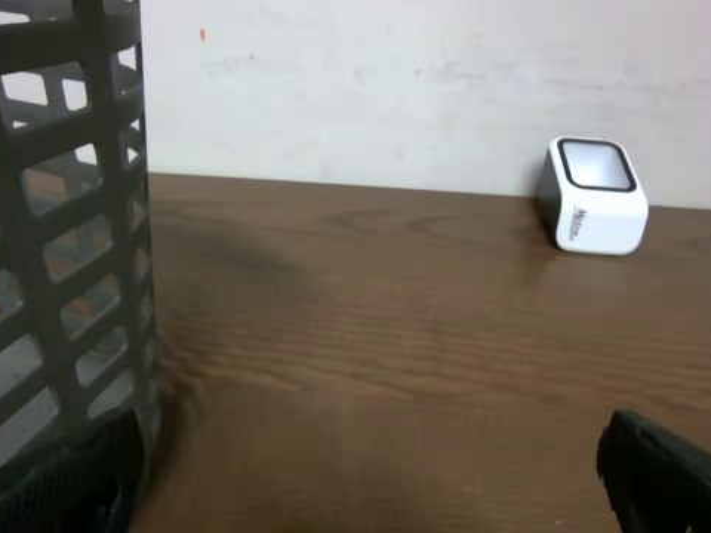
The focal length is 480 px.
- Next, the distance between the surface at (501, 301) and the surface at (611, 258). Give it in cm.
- The distance is about 16.0 centimetres.
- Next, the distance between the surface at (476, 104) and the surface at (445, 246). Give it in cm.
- The distance is about 18.4 centimetres.
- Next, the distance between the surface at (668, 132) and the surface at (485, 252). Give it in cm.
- The distance is about 29.3 centimetres.
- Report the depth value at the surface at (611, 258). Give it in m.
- Around 0.486 metres.
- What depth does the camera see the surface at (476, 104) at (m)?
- Depth: 0.550 metres.
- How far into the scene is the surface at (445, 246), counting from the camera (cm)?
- 48.9 centimetres from the camera.
